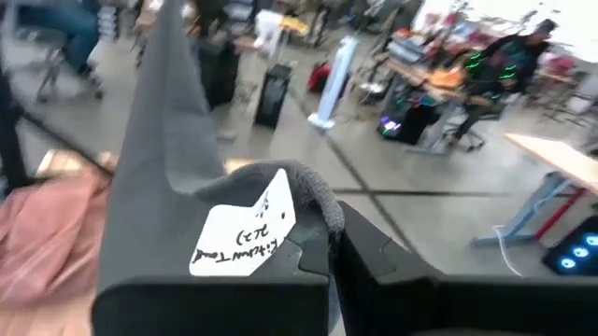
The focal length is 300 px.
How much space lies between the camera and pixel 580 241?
219.3 centimetres

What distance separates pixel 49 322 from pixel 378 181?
8.268 feet

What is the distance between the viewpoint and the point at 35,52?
8.153ft

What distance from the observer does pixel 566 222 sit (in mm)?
2730

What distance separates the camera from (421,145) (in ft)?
11.925

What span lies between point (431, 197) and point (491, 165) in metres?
1.635

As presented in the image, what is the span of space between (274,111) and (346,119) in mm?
1169

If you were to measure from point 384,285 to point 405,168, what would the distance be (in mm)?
3218

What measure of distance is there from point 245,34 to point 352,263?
263.7cm

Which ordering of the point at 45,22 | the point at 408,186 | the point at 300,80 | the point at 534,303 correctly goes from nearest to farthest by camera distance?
the point at 534,303 < the point at 45,22 < the point at 408,186 < the point at 300,80

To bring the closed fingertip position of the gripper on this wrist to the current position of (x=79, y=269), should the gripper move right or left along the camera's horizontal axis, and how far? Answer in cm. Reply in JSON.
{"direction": "left", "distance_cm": 39.9}

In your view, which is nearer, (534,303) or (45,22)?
(534,303)

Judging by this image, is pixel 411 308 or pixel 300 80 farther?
pixel 300 80

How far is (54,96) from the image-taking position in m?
2.369

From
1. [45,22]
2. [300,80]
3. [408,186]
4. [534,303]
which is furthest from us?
[300,80]

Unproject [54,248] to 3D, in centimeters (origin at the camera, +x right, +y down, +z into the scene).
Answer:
(-43.8, 14.6, 54.2)

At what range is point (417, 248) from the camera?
6.954 ft

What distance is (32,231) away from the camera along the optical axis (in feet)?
1.816

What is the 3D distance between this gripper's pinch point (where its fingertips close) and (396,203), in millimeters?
2556

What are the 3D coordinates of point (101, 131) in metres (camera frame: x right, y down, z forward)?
(-1.433, -0.270, 2.201)

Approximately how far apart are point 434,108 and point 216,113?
92.51 inches

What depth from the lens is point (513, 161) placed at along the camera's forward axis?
13.355 feet

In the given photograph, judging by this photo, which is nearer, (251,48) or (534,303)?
(534,303)

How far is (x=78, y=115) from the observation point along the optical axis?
89.71 inches

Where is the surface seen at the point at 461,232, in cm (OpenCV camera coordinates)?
(132.4, 52.5, 243.0)

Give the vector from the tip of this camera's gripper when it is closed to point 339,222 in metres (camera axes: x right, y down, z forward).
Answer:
(0.002, -0.003, -0.023)

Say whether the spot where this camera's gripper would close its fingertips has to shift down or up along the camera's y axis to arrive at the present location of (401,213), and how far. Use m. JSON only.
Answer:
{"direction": "down", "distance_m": 0.344}
